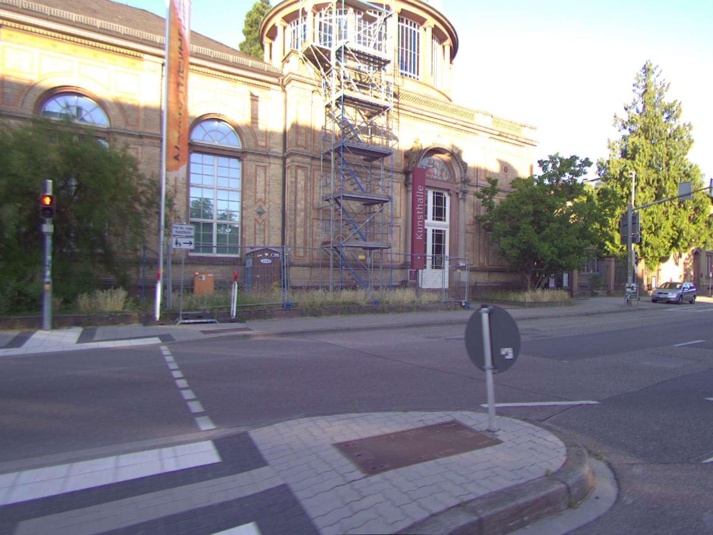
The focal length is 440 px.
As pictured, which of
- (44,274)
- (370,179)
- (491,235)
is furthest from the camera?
(491,235)

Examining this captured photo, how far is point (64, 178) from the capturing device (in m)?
13.4

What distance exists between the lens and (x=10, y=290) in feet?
38.5

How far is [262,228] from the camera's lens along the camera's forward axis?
19823 mm

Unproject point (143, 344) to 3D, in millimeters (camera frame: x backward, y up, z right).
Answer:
(-9393, -1533, -4384)

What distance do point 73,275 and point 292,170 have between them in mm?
9404

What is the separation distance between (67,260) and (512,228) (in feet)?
63.1

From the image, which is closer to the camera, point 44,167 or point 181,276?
point 44,167

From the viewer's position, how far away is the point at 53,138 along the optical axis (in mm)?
11548

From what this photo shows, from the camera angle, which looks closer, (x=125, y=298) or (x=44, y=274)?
(x=44, y=274)

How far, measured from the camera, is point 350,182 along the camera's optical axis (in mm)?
20526

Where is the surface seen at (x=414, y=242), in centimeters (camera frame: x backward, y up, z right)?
(-1864, 103, 249)

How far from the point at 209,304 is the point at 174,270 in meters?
5.40

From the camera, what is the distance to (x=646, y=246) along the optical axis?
115 feet

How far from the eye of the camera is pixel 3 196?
1204 cm

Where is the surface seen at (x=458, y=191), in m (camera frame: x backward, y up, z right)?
(-23.93, 4.00, 5.68)

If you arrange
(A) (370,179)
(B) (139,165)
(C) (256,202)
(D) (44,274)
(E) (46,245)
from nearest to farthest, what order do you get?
(D) (44,274) → (E) (46,245) → (B) (139,165) → (C) (256,202) → (A) (370,179)

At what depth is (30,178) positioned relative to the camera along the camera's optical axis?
1144cm

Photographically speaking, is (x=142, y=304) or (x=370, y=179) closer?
(x=142, y=304)

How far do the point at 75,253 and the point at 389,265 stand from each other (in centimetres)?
1302

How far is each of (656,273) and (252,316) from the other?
4150 cm

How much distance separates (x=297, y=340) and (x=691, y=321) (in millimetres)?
13481

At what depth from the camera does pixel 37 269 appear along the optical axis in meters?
11.5
